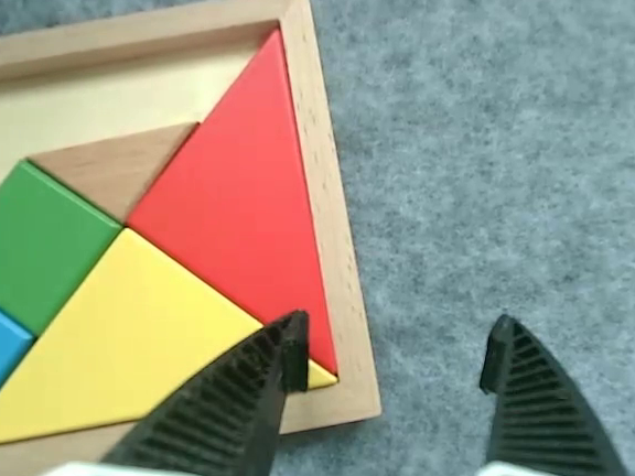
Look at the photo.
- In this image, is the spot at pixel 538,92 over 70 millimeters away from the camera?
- yes
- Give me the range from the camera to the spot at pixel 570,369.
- 134 millimeters
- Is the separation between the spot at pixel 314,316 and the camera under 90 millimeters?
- no
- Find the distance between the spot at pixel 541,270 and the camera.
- 138 millimeters
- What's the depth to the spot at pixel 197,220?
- 136 millimeters
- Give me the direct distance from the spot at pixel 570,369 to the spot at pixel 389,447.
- 54 millimeters
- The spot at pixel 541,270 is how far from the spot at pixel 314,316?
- 66 millimeters
